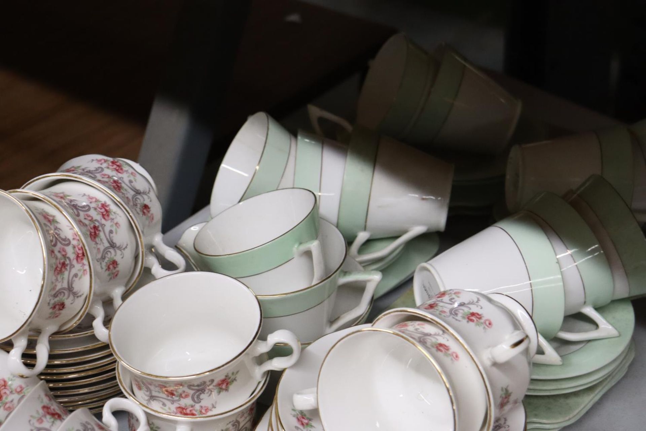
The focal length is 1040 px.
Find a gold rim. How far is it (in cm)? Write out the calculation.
Position in the image: (205, 371)
Edges: (114, 355), (261, 321)
Size in the image = √((261 - 114)² + (355 - 321)²) = 151 px
Actual size ≈ 8.1 cm
Depth = focal length · actual size / size in the image = 1040 · 8.1 / 151 = 55.8 cm
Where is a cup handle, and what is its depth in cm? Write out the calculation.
Position in the image: (386, 249)
Edges: (350, 255), (428, 229)
Size in the image = √((428 - 350)² + (255 - 229)²) = 82 px
Actual size ≈ 5.4 cm
Depth = focal length · actual size / size in the image = 1040 · 5.4 / 82 = 68.5 cm
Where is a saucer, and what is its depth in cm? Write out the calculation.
Position in the image: (591, 383)
Edges: (527, 394), (634, 357)
Size in the image = √((634 - 527)² + (394 - 357)²) = 113 px
Actual size ≈ 6.7 cm
Depth = focal length · actual size / size in the image = 1040 · 6.7 / 113 = 61.7 cm
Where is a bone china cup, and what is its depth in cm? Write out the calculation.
Position in the image: (195, 343)
Edges: (110, 334), (298, 355)
Size in the image = √((298 - 110)² + (355 - 334)²) = 189 px
Actual size ≈ 11.0 cm
Depth = focal length · actual size / size in the image = 1040 · 11.0 / 189 = 60.5 cm
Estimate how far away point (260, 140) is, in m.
0.703
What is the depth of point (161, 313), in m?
0.610
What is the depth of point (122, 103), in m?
0.833
